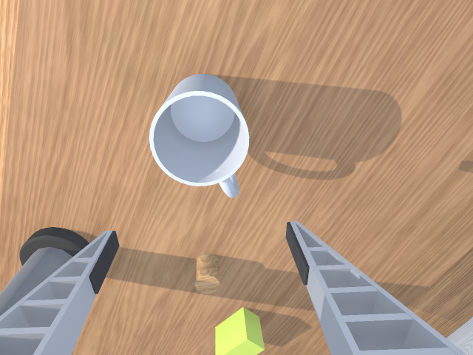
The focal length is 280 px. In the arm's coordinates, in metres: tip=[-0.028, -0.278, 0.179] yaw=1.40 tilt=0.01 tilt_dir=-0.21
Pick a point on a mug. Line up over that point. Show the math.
Mug: pixel (201, 134)
Going straight down, the gripper lands at: (206, 127)
Gap right in the image ≈ -0.006 m
Gap up in the image ≈ -0.007 m
Image right, in the arm's axes = (cos(yaw), sin(yaw)) = (cos(1.40), sin(1.40)) = (0.170, 0.985)
Image up, in the arm's axes = (-sin(yaw), cos(yaw)) = (-0.985, 0.170)
Move = gap right * image right + gap up * image up = -0.006 * (0.170, 0.985) + (-0.007) * (-0.985, 0.170) = (0.006, -0.007) m
Target = tip + move = (-0.028, -0.278) + (0.006, -0.007) = (-0.022, -0.285) m
Distance to move = sqrt(0.006^2 + (-0.007)^2) = 0.009 m
Lined up already (within 0.02 m)? 0.009 < 0.02, so yes
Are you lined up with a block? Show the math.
Block: pixel (239, 334)
Going straight down, the gripper lands at: (206, 127)
Gap right in the image ≈ 0.027 m
Gap up in the image ≈ -0.292 m
Image right, in the arm's axes = (cos(yaw), sin(yaw)) = (cos(1.40), sin(1.40)) = (0.170, 0.985)
Image up, in the arm's axes = (-sin(yaw), cos(yaw)) = (-0.985, 0.170)
Move = gap right * image right + gap up * image up = 0.027 * (0.170, 0.985) + (-0.292) * (-0.985, 0.170) = (0.292, -0.023) m
Target = tip + move = (-0.028, -0.278) + (0.292, -0.023) = (0.264, -0.301) m
Distance to move = sqrt(0.292^2 + (-0.023)^2) = 0.293 m
Lined up (within 0.02 m)? 0.293 >= 0.02, so no
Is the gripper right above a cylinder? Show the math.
Cylinder: pixel (207, 274)
Going straight down, the gripper lands at: (206, 127)
Gap right in the image ≈ -0.011 m
Gap up in the image ≈ -0.174 m
Image right, in the arm's axes = (cos(yaw), sin(yaw)) = (cos(1.40), sin(1.40)) = (0.170, 0.985)
Image up, in the arm's axes = (-sin(yaw), cos(yaw)) = (-0.985, 0.170)
Move = gap right * image right + gap up * image up = -0.011 * (0.170, 0.985) + (-0.174) * (-0.985, 0.170) = (0.170, -0.040) m
Target = tip + move = (-0.028, -0.278) + (0.170, -0.040) = (0.142, -0.318) m
Distance to move = sqrt(0.170^2 + (-0.040)^2) = 0.175 m
Lined up (within 0.02 m)? 0.175 >= 0.02, so no
